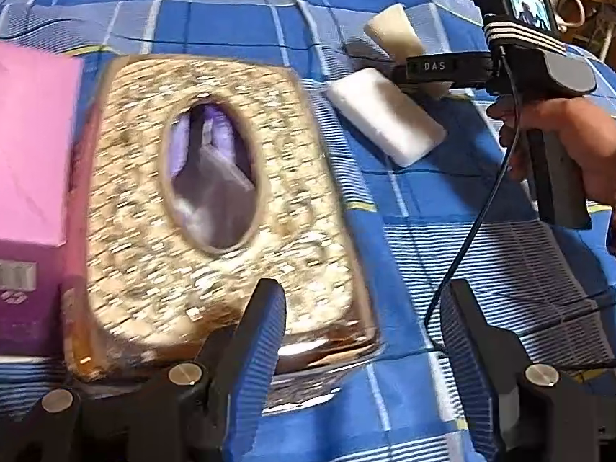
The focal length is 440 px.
Prompt: A vertical line starts at the photo's centre and slides sideways. To cross the gold woven tissue box at (161,271) before reaching a side edge, which way should it slide, left or right?
a. left b. right
Response: a.

Prompt: Counting pixel columns from the left edge, does the gold woven tissue box at (161,271) come after the middle column?
a. yes b. no
Response: b.

